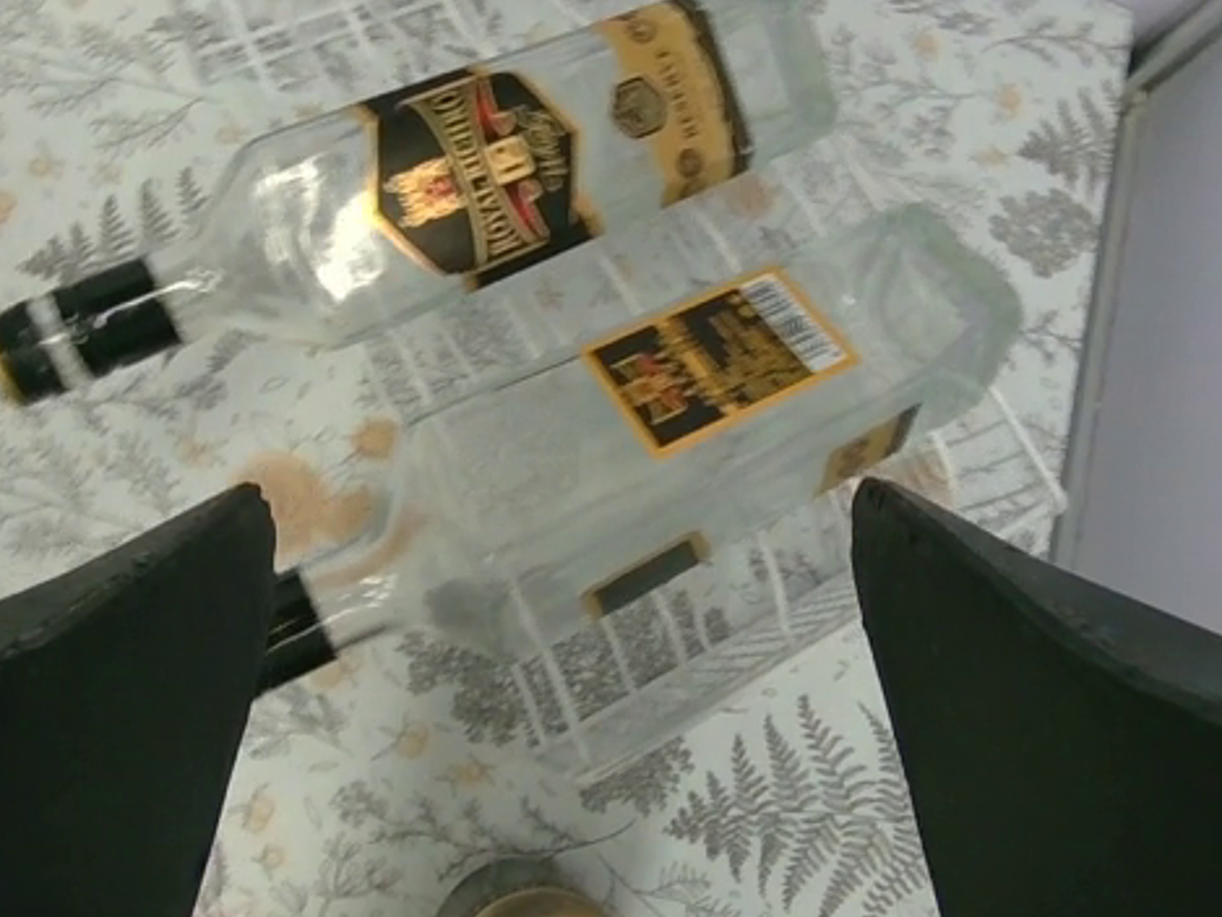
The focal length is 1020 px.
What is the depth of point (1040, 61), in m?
0.615
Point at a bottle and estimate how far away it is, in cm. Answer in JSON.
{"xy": [360, 214], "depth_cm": 29.4}
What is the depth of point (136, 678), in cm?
10.2
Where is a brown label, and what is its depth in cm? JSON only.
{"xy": [673, 97], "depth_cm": 32.6}
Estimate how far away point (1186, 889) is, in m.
0.069
